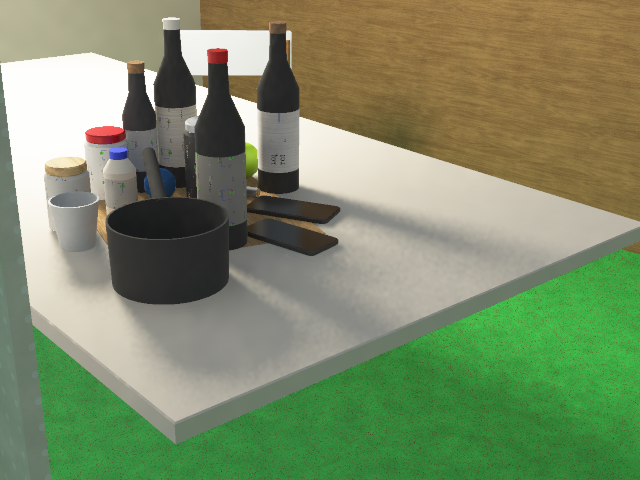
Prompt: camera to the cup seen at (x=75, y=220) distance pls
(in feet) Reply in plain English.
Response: The estimated depth of the cup seen at (x=75, y=220) from the camera is 4.4 feet.

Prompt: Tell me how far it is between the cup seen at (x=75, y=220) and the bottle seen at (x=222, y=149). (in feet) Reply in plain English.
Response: The segment joining the cup seen at (x=75, y=220) and the bottle seen at (x=222, y=149) has a length of 0.8 feet.

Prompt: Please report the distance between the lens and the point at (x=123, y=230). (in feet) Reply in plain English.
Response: Measured from the camera, the point at (x=123, y=230) is 4.3 feet away.

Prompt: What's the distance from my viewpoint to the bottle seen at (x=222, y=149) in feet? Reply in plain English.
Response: The estimated depth of the bottle seen at (x=222, y=149) from the camera is 4.3 feet.

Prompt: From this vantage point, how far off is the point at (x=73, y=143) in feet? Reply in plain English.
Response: The point at (x=73, y=143) sits 6.3 feet from the camera.

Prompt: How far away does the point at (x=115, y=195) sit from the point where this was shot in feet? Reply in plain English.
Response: From the lens, the point at (x=115, y=195) is about 4.9 feet away.

